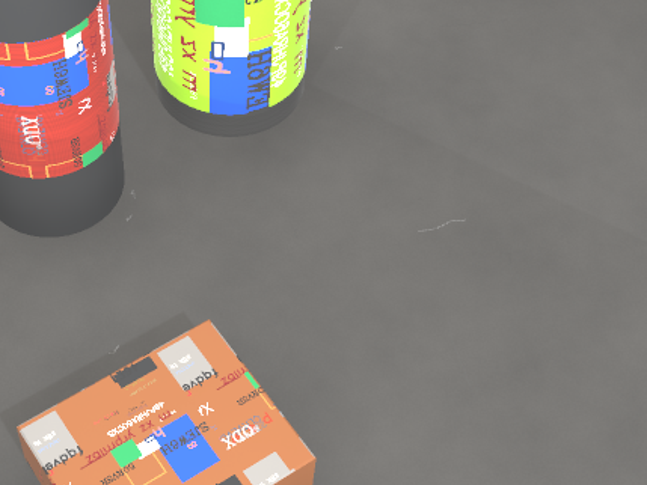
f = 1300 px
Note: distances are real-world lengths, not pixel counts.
The Euclidean distance from point <137, 431> to point <341, 402> measures 0.08 m.
The estimated depth of the box near <166, 461> from the camera is 0.45 m.
Measured from the camera, the closer of point <137, 431> and point <243, 91> is point <137, 431>.
The camera is separated from point <341, 402> by 0.50 m.
